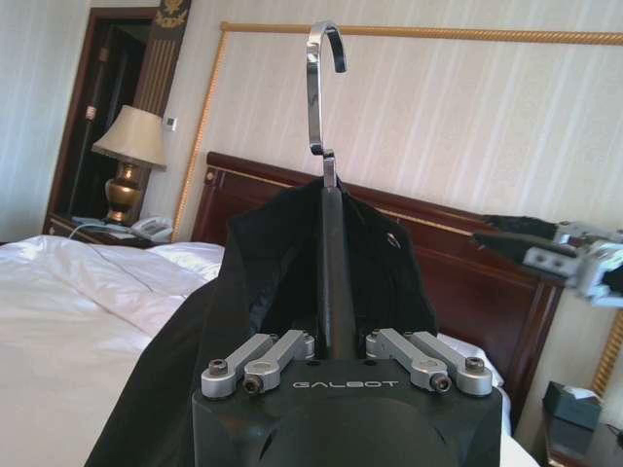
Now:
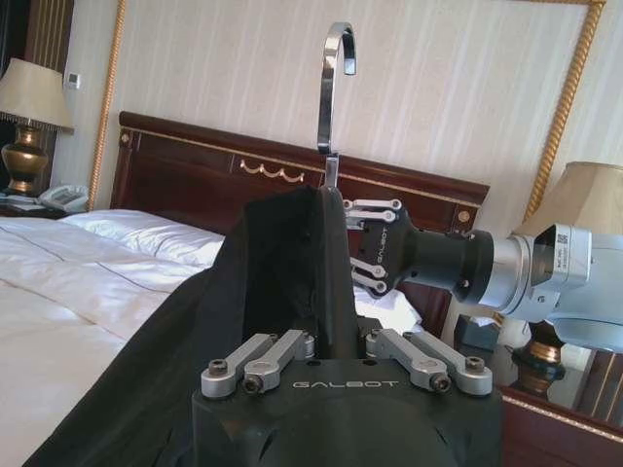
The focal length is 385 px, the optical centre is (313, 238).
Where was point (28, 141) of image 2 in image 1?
[128, 176]
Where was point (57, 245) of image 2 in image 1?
[147, 275]
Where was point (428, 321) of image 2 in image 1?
[511, 384]
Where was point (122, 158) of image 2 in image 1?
[205, 194]
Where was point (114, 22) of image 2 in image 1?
[210, 73]
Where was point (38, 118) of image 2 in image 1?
[138, 156]
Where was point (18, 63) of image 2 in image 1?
[128, 109]
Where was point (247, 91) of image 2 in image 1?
[327, 135]
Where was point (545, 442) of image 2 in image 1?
out of view
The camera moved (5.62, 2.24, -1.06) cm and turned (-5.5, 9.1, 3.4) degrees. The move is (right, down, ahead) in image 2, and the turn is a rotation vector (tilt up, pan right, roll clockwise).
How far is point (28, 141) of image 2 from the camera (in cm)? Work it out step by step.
In image 1: (128, 176)
Lens distortion: small
Without the rotation = (128, 176) rotated by (5.5, -9.1, -3.4) degrees = (36, 144)
Parallax in x = 36 - 28 = 8 px, too small to triangulate
Estimated depth ~ 215.8 cm
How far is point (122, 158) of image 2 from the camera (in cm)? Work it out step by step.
In image 1: (205, 194)
Lens distortion: small
Without the rotation = (205, 194) rotated by (5.5, -9.1, -3.4) degrees = (129, 161)
Parallax in x = 129 - 122 = 7 px, too small to triangulate
Estimated depth ~ 215.8 cm
